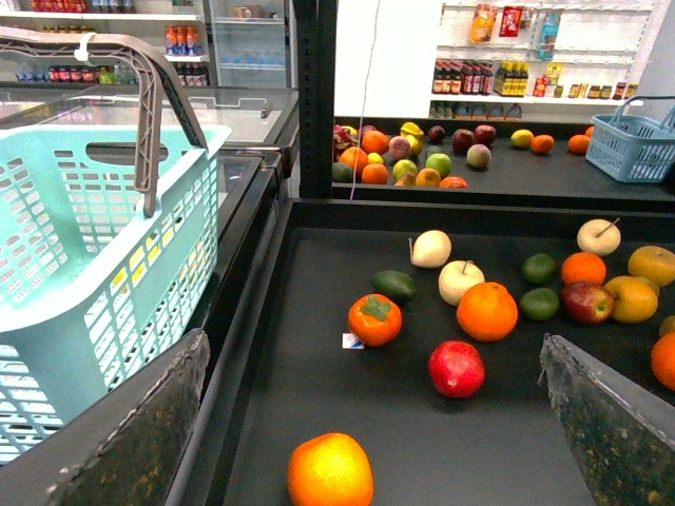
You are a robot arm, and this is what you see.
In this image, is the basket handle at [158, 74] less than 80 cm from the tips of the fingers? yes
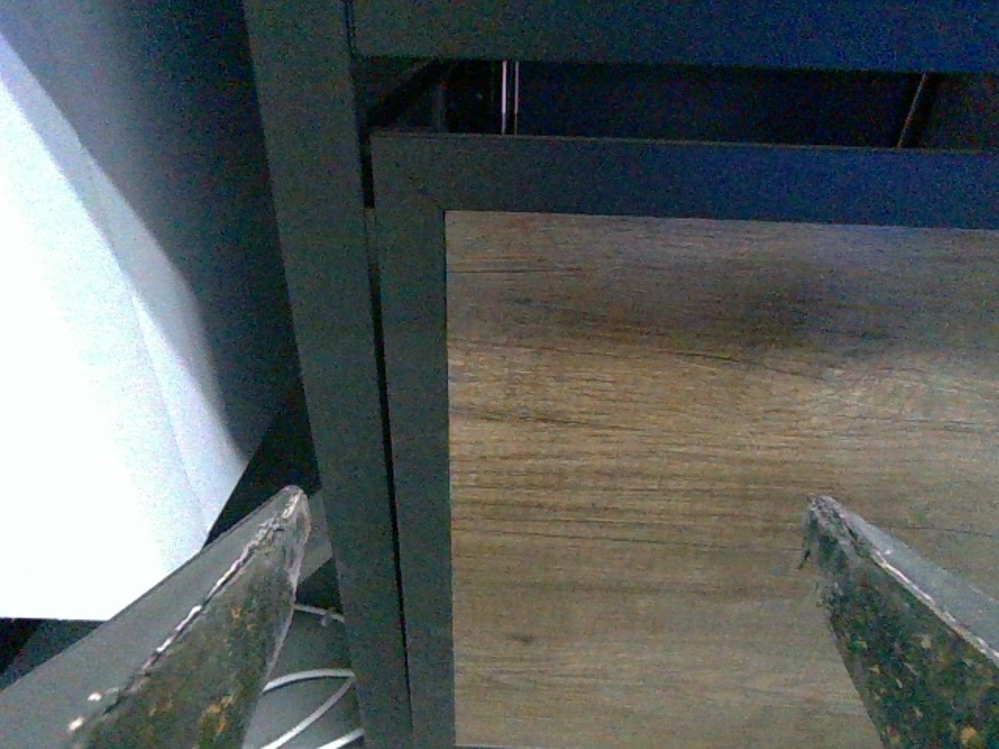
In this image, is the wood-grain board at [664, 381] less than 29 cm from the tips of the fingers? yes
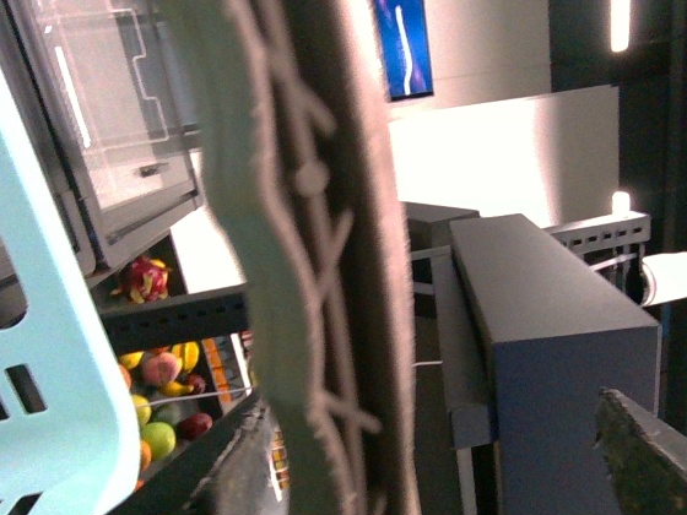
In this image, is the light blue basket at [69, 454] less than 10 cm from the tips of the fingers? no
